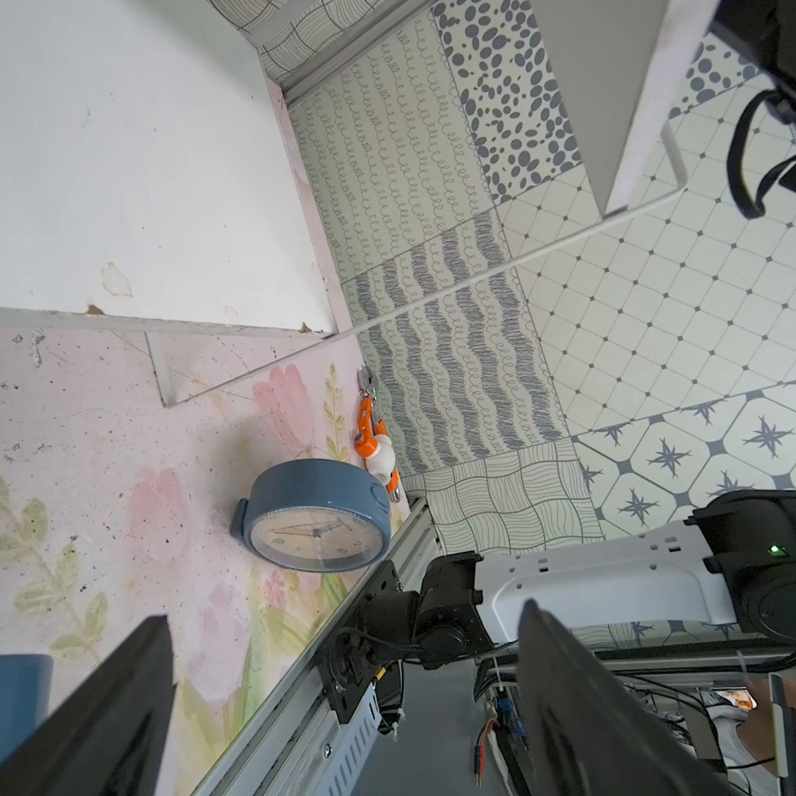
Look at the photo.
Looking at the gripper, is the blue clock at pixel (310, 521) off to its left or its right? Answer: Left.
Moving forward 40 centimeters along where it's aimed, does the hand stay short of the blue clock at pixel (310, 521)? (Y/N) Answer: N.
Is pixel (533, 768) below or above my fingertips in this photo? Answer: Below.
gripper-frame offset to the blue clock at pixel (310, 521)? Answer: Left: 3.0 centimeters, then down: 16.2 centimeters, then forward: 21.0 centimeters.
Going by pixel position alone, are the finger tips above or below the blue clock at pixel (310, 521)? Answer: Below.
